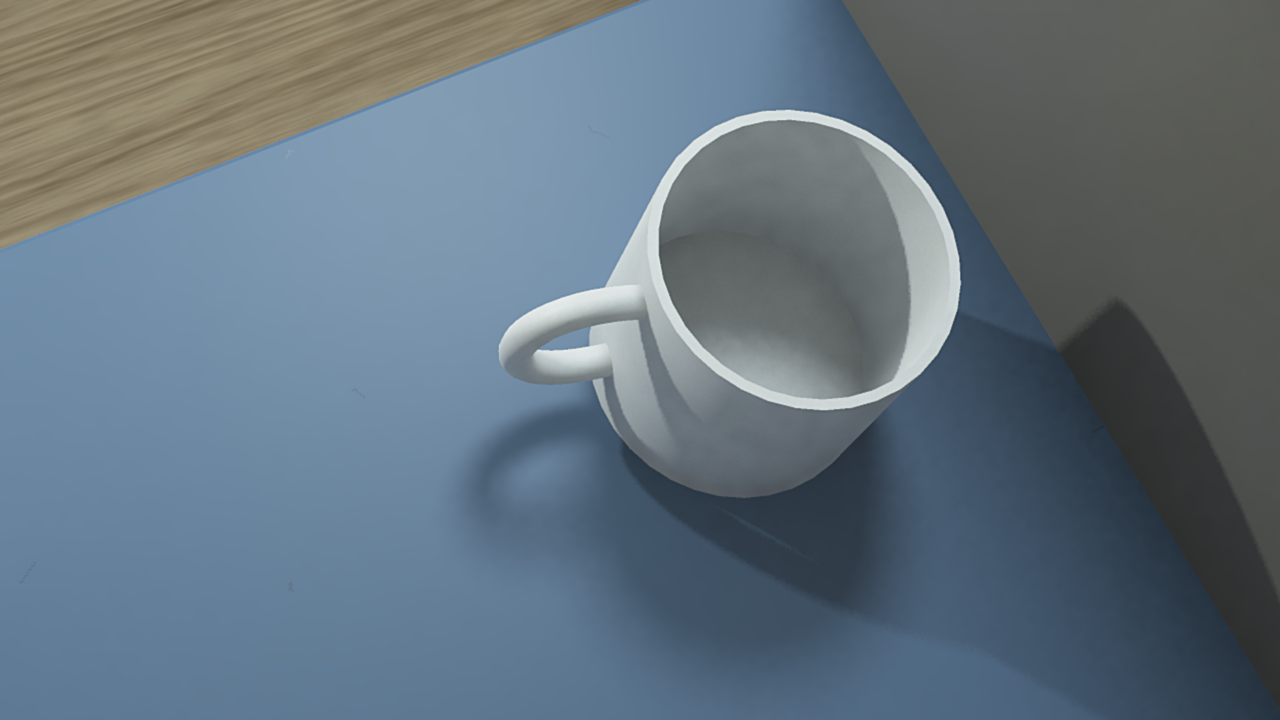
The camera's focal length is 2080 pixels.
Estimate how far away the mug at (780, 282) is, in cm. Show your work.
Actual size ≈ 11.9 cm
Edges: (624, 441), (903, 159)
Size in the image = √((903 − 624)² + (441 − 159)²) = 397 px
Distance from the camera = focal length × actual size / size in the image = 2080 × 11.9 / 397 = 62.3 cm
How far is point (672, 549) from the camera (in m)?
0.620
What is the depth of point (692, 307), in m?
0.646
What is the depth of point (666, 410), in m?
0.592
